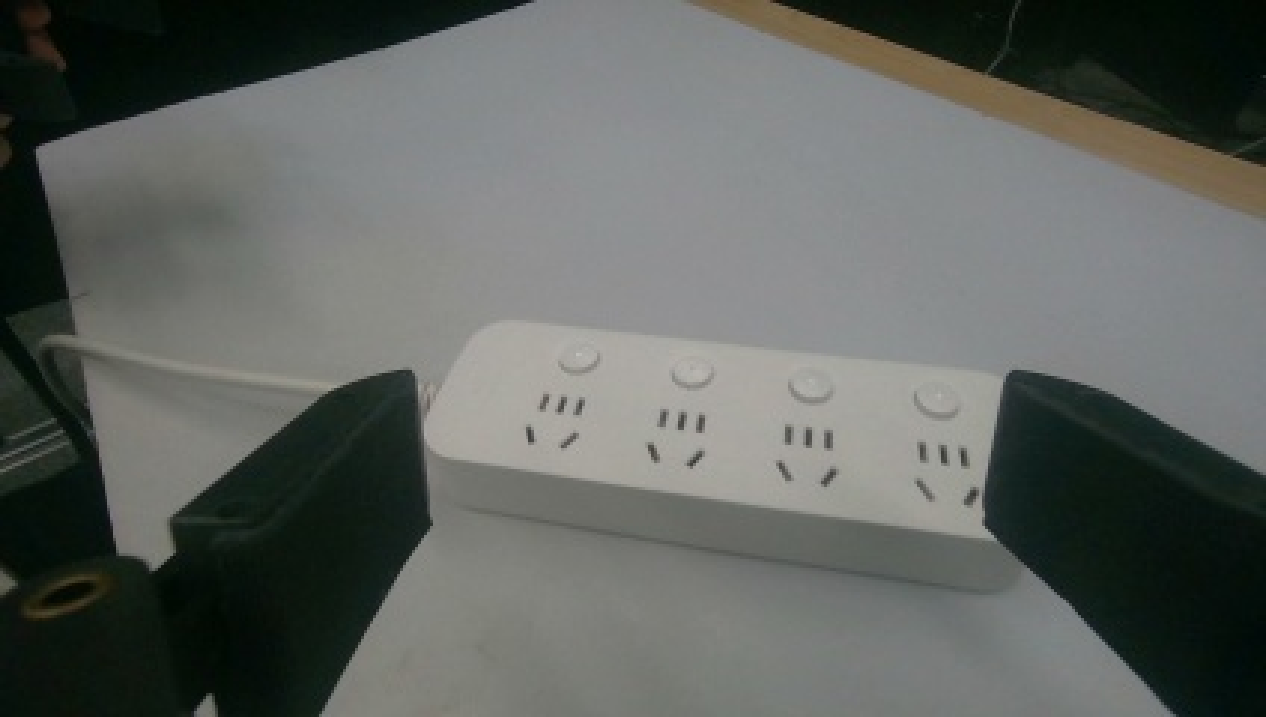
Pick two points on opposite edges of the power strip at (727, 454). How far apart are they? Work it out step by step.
True size ≈ 7.3 cm
Opposite edges: (716, 547), (740, 346)
Size in pixels = √((740 − 716)² + (547 − 346)²) = 202 px
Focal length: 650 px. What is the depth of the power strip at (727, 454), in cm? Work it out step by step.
Depth = focal length × true size ÷ size in pixels = 650 × 7.3 ÷ 202 = 23.5 cm
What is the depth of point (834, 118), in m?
0.43
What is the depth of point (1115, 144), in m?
0.42
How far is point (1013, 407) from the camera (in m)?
0.09
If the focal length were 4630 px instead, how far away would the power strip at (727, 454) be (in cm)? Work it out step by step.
Depth = focal length × true size ÷ size in pixels = 4630 × 7.3 ÷ 202 = 167.3 cm
